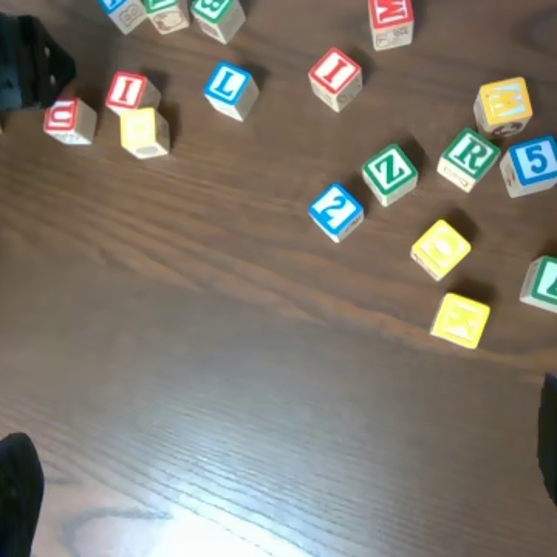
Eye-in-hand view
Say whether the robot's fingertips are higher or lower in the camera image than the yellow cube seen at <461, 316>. lower
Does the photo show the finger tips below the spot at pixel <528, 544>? no
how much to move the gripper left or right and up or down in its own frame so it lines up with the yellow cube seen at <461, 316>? 0.126 m right / 0.095 m down
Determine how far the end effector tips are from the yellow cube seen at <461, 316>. about 0.276 m
